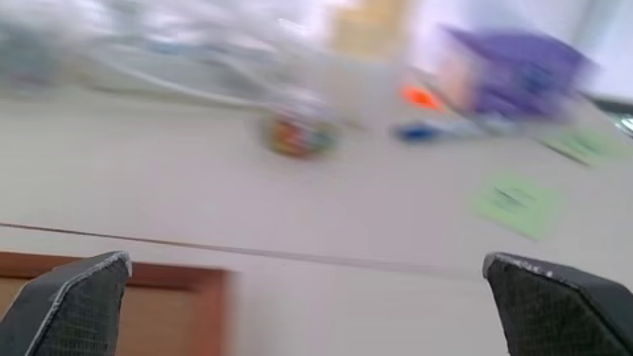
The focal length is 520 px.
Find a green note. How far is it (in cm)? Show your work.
Pixel: (509, 201)
Edges: (484, 187), (552, 219)
Span in pixels = √((552 - 484)² + (219 - 187)²) = 75 px
Actual span ≈ 5.5 cm
Depth = focal length × actual span / span in pixels = 520 × 5.5 / 75 = 38.1 cm
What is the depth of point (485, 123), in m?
0.497
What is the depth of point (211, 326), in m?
0.255
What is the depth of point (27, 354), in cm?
6.3
